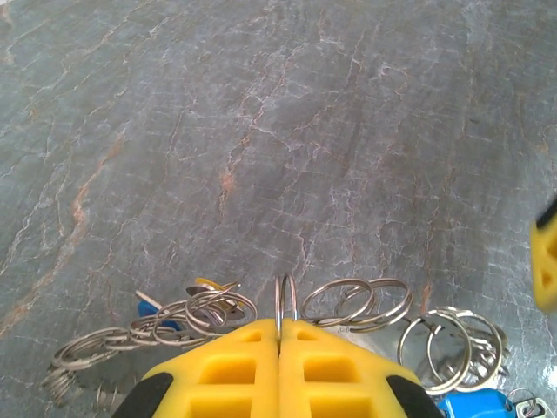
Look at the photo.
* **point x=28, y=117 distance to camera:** 29.7 centimeters
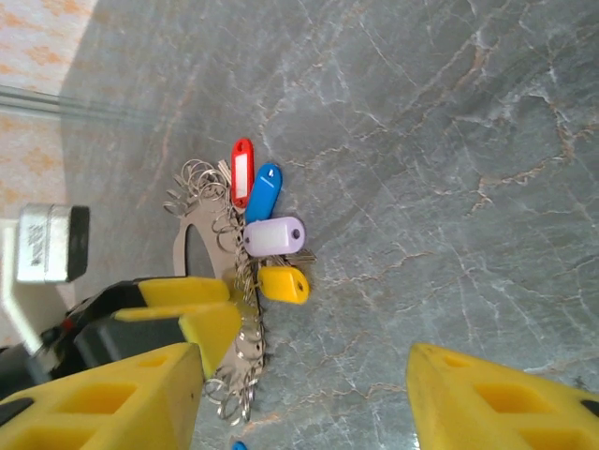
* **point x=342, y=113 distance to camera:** 19.4 centimeters
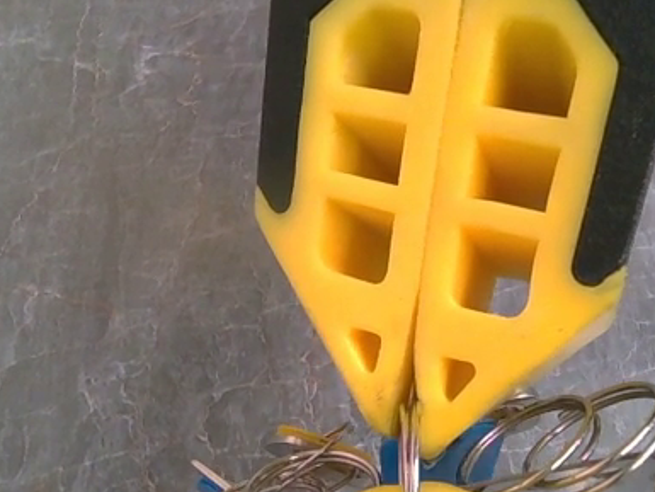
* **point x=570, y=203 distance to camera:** 7.7 centimeters
